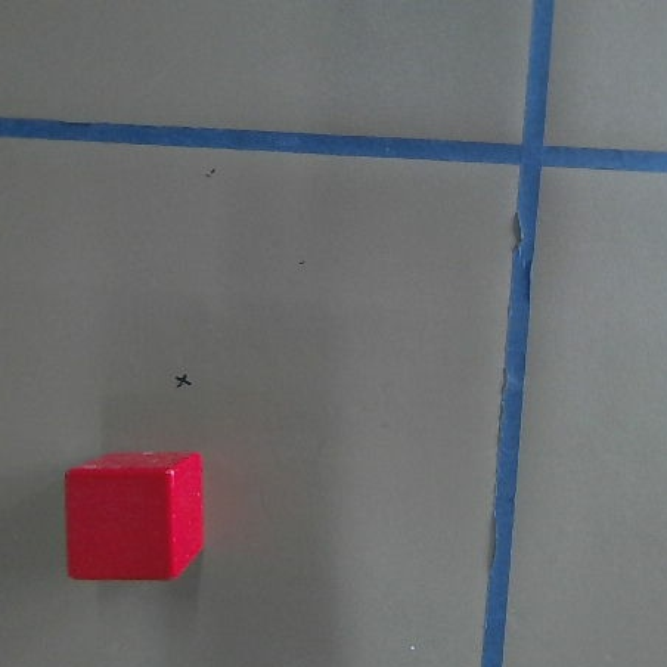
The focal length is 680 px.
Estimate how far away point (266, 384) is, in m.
0.345
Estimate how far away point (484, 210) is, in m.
0.338
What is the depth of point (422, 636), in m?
0.341
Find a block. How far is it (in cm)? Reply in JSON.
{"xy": [132, 502], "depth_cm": 29.7}
